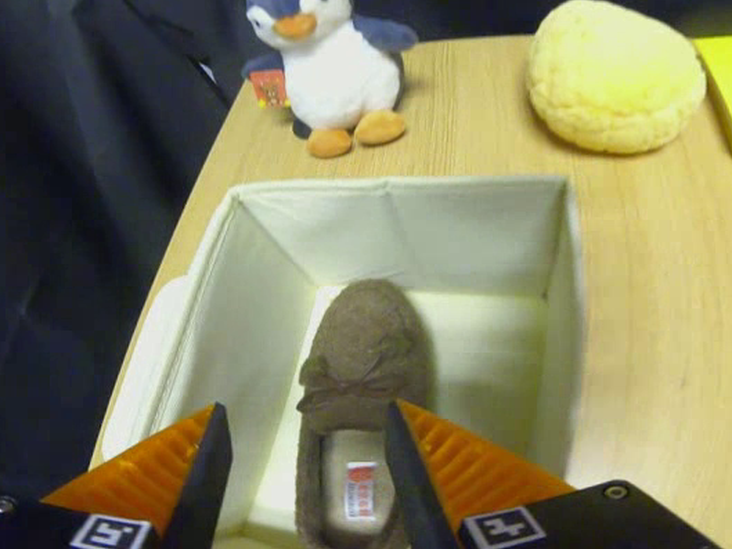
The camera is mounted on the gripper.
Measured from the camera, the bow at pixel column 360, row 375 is 10.8 in away.
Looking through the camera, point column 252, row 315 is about 10.9 in away.
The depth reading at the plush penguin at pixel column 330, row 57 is 14.5 in.
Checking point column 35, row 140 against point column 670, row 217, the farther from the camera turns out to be point column 35, row 140.
